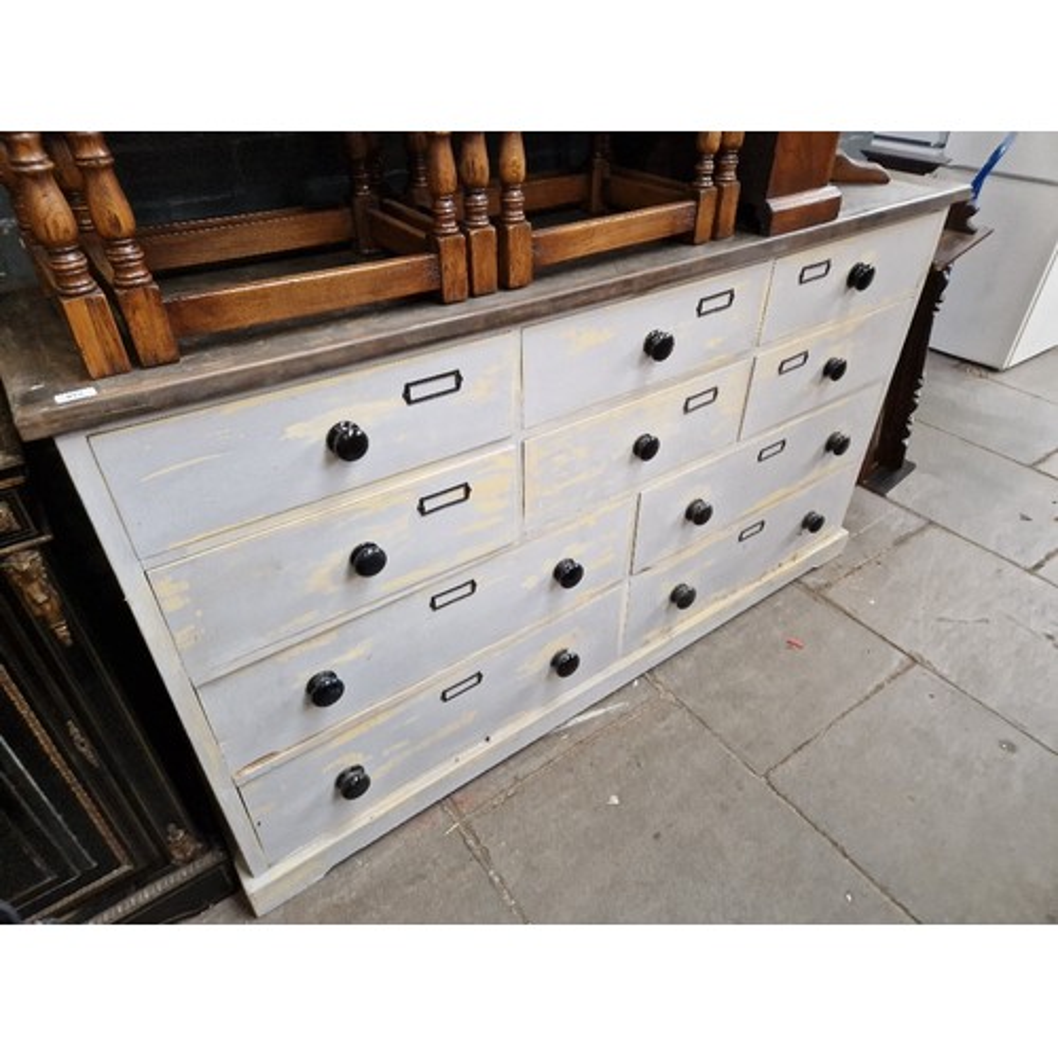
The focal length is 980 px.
The real-world distance between the small drawer front at (411,637) and the painted bank of drawers at (487,532) is approximately 0.2 meters.
The depth of the painted bank of drawers at (487,532) is 1.5 meters.
The range from the camera to the small drawer front at (411,637) is 1.5 meters.
